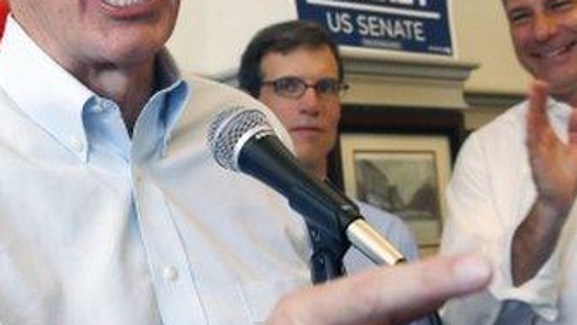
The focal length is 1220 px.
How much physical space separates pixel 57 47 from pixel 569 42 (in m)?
1.79

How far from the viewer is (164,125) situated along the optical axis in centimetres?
145

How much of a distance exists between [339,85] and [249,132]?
165 cm

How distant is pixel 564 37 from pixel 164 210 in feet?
5.83

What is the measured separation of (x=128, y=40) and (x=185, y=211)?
8.0 inches

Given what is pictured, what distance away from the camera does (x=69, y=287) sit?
1.22 meters

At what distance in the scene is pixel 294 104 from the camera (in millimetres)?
2762

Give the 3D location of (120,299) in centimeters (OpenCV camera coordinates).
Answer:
(-17, 14, 124)

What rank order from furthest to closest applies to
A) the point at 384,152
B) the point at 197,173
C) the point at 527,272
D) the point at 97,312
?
the point at 384,152
the point at 527,272
the point at 197,173
the point at 97,312

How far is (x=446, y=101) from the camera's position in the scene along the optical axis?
11.9 feet

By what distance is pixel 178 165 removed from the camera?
143cm

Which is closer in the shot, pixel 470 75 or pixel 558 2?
pixel 558 2

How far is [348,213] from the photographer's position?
1070 millimetres

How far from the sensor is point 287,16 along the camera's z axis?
10.7 ft

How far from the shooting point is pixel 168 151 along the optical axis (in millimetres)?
1440

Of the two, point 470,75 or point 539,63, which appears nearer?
point 539,63

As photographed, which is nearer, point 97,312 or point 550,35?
point 97,312

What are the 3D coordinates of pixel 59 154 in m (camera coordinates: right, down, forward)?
(-0.25, -0.01, 1.32)

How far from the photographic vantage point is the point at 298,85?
277cm

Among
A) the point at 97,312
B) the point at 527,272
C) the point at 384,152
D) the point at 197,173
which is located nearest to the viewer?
the point at 97,312

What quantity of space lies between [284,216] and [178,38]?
193cm

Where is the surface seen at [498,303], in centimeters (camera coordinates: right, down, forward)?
(45, 30, 271)

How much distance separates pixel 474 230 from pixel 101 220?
175 cm
